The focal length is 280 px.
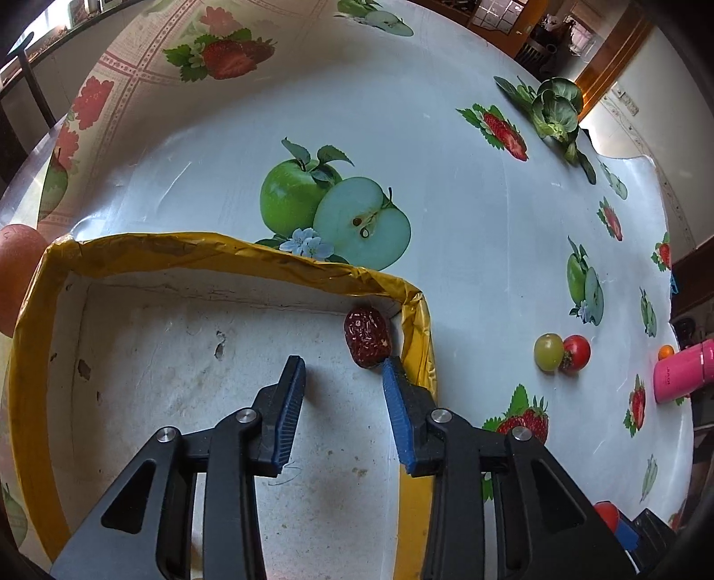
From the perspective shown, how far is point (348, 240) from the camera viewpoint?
0.499 feet

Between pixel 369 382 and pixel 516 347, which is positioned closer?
pixel 369 382

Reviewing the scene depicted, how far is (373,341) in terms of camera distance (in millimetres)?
121

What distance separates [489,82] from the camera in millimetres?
216

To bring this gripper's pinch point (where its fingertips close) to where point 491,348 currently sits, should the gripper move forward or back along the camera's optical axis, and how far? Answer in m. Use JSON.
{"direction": "forward", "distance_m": 0.023}

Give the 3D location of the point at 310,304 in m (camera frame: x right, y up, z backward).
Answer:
(-0.015, -0.005, -0.127)

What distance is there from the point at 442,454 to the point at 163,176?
0.199 meters

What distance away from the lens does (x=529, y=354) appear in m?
0.159

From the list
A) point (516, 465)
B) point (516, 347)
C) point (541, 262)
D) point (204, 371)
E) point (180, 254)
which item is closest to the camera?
point (516, 465)

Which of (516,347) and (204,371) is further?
(516,347)

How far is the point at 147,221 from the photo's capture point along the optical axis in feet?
0.428

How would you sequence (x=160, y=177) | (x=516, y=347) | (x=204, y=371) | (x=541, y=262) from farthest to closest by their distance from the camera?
(x=541, y=262) > (x=516, y=347) > (x=160, y=177) > (x=204, y=371)

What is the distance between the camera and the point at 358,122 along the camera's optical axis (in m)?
0.164

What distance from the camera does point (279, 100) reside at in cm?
15.6

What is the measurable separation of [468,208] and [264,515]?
221 mm

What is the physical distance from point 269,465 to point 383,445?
7.8cm

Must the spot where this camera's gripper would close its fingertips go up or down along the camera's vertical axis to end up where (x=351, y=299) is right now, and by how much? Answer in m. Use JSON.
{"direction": "up", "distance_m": 0.032}

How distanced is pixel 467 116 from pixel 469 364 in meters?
0.202

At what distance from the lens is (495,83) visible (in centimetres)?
22.1

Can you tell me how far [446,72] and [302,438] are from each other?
0.321 m

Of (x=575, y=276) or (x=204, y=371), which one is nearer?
(x=204, y=371)

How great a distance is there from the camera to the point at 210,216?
0.457ft

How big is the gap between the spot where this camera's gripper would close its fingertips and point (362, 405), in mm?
23

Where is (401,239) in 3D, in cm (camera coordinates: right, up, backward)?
(3.4, 3.1, -15.8)

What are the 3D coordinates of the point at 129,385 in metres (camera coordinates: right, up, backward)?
(-0.109, -0.047, -0.103)

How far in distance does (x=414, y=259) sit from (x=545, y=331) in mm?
124

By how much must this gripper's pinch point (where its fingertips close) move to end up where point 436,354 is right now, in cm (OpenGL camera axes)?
(5.2, 0.0, -1.5)
